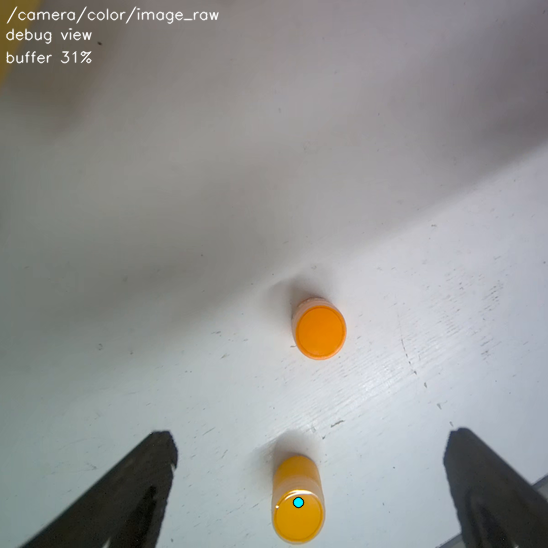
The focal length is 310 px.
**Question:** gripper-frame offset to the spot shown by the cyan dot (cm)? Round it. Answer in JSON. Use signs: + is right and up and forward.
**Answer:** {"right_cm": -1, "up_cm": -11, "forward_cm": 4}

